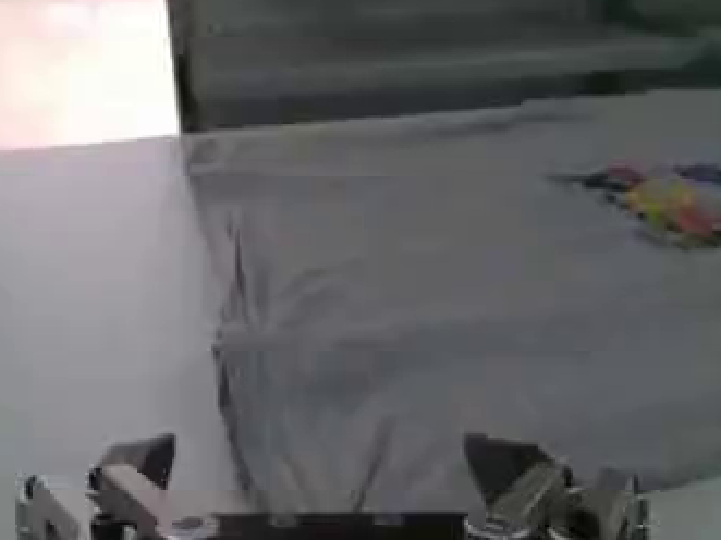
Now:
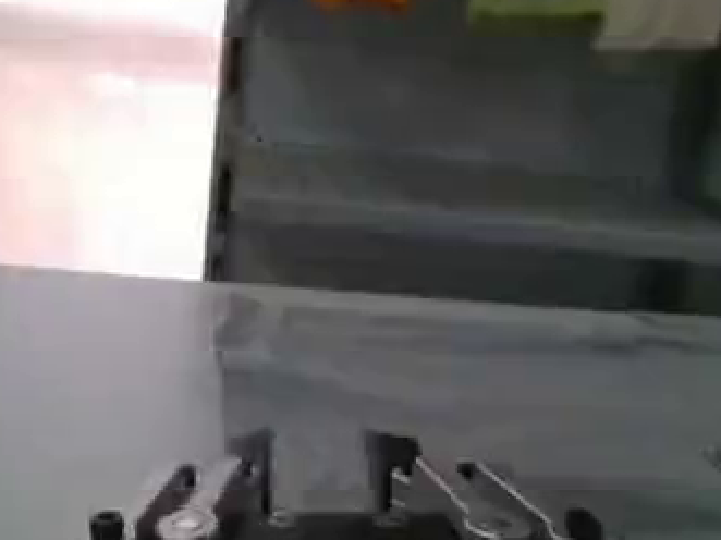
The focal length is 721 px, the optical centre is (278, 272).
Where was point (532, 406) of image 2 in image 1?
[427, 169]
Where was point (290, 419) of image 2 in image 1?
[246, 201]
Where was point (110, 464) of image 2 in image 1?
[123, 241]
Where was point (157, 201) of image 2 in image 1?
[128, 108]
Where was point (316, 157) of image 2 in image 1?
[265, 37]
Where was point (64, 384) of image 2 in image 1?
[80, 207]
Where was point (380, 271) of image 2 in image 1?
hidden
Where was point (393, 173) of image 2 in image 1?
[337, 39]
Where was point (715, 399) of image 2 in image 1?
[571, 146]
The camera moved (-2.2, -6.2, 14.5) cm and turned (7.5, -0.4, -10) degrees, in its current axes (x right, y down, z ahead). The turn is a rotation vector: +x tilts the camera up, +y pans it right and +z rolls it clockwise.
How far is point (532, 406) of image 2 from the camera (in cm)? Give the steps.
In image 1: (427, 169)
Lens distortion: small
Corrected for the turn = (427, 169) rotated by (-7.5, 0.4, 10) degrees = (438, 291)
Shift in y = 291 - 406 = -115 px
Pixels from centre = 291 - 272 = 19 px
Depth = (focal length · move down - pixels from centre · move ahead) / shift = (721 · (-6.2) - 19 · 14.5) / (-115) = (-4470.2 - 275.5) / (-115) = -4745.7 / (-115) = 41.3 cm
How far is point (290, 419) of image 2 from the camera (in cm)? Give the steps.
In image 1: (246, 201)
Lens distortion: small
Corrected for the turn = (246, 201) rotated by (-7.5, 0.4, 10) degrees = (256, 291)
Shift in y = 291 - 419 = -128 px
Pixels from centre = 291 - 272 = 19 px
Depth = (focal length · move down - pixels from centre · move ahead) / shift = (721 · (-6.2) - 19 · 14.5) / (-128) = (-4470.2 - 275.5) / (-128) = -4745.7 / (-128) = 37.1 cm
